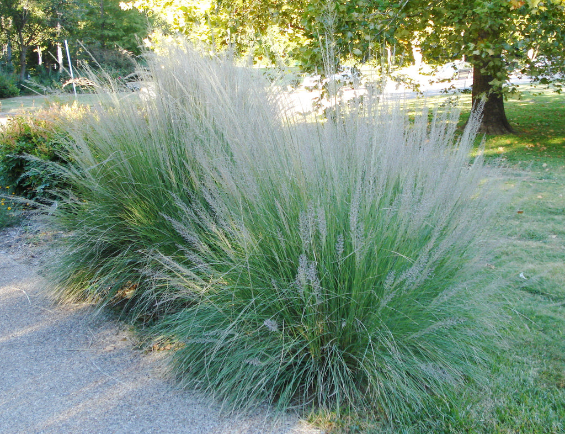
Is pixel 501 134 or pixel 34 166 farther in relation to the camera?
pixel 501 134

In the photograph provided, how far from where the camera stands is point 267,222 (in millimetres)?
3051

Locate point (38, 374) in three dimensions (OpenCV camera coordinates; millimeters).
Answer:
(-1711, 1104, 3318)

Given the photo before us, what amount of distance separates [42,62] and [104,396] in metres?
43.7

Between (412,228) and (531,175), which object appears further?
(531,175)

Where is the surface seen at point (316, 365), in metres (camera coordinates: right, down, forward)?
(0.20, 0.88, 2.80)

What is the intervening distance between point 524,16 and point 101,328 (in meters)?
8.99

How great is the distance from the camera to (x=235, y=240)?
3.18 meters

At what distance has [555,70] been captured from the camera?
8914 millimetres

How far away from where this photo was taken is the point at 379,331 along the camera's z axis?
8.91 feet

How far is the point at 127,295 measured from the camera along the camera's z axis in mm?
4371

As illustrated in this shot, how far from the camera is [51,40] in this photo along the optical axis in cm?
3697

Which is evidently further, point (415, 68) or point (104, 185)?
point (415, 68)

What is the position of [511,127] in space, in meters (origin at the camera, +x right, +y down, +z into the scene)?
(5.66, -2.20, 11.70)

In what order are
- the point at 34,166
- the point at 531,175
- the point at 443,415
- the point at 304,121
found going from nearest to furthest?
1. the point at 443,415
2. the point at 304,121
3. the point at 34,166
4. the point at 531,175

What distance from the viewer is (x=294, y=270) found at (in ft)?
9.66

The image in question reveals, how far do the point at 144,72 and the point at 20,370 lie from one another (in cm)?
295

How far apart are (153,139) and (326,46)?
5.74 feet

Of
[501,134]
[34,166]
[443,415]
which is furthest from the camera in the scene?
[501,134]

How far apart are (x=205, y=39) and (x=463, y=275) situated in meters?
6.73

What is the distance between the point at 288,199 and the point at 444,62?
8925 millimetres

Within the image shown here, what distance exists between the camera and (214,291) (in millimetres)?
3104

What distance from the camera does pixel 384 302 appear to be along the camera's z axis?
2.60 metres
